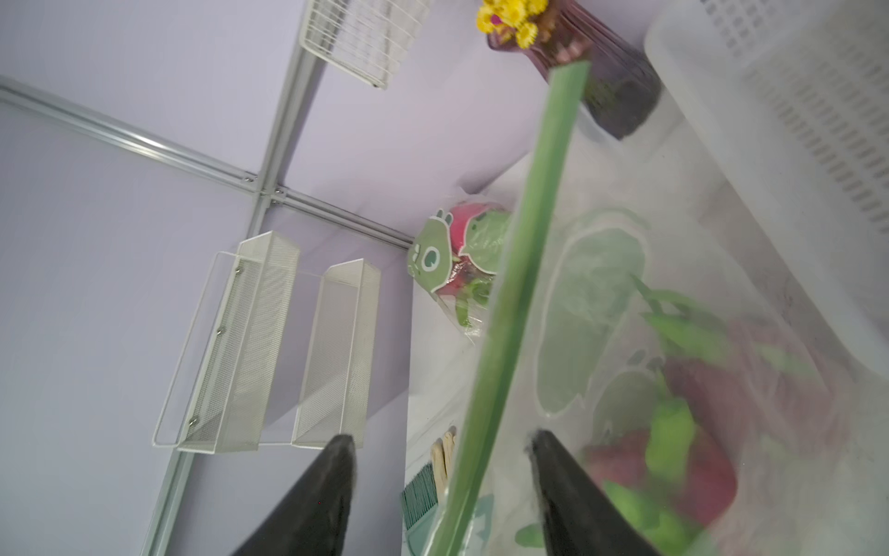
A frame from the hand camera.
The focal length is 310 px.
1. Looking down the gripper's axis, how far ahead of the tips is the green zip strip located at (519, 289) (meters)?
0.023
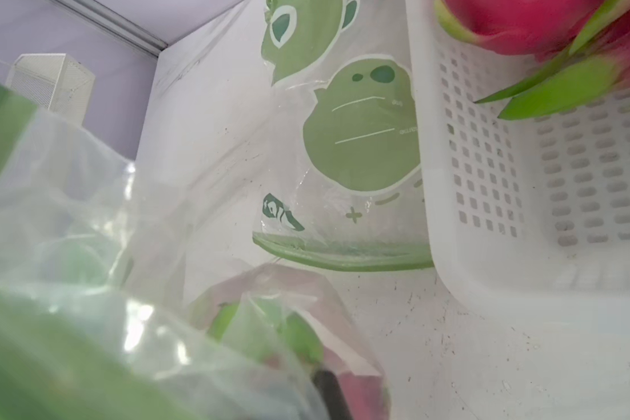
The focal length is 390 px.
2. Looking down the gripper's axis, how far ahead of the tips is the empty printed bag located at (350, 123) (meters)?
0.221
